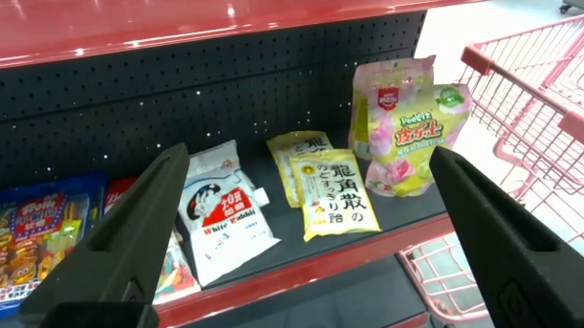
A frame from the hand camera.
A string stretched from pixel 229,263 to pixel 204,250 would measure 4.6 cm.
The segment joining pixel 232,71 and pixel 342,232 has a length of 34.7 cm.
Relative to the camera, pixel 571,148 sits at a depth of 46.7 cm.
